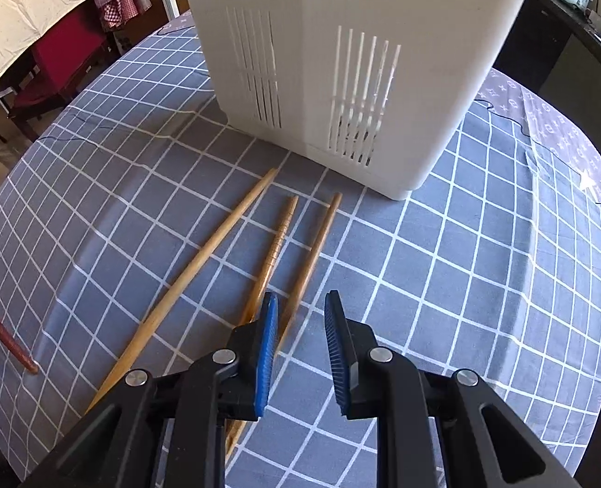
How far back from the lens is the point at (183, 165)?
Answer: 17.5cm
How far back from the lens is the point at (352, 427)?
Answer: 11.9cm
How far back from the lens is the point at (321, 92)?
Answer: 11.6cm
